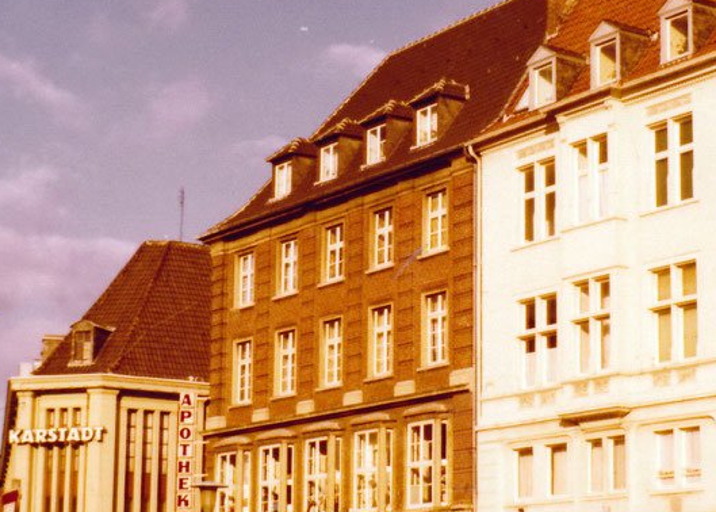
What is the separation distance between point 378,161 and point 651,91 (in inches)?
525

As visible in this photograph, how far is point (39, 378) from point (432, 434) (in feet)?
103

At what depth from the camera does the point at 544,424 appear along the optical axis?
42906mm

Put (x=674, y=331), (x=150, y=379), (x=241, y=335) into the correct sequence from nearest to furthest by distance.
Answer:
1. (x=674, y=331)
2. (x=241, y=335)
3. (x=150, y=379)

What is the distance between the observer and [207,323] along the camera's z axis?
255 ft

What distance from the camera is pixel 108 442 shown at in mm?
72452

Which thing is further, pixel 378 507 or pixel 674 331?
pixel 378 507

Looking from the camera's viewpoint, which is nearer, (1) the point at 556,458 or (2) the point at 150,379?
(1) the point at 556,458

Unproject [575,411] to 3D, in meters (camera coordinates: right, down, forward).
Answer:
(5.54, 3.94, 41.55)

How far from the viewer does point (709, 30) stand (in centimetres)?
4076

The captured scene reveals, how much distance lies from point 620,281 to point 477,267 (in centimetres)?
640

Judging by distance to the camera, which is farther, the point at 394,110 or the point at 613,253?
the point at 394,110

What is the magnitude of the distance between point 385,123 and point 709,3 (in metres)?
14.4

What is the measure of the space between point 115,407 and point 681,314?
38.7 metres

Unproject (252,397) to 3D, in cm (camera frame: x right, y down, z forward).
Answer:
(-358, 480, 5584)

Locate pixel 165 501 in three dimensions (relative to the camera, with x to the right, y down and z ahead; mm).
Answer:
(-8641, 11053, 74110)

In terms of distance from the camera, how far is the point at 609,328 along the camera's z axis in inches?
1614

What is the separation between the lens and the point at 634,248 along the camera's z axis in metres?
41.0

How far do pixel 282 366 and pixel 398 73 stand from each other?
11.6 m

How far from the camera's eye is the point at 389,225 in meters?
51.0

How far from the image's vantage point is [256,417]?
55165mm

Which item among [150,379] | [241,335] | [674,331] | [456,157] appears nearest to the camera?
[674,331]

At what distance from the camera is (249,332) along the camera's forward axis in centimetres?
5640
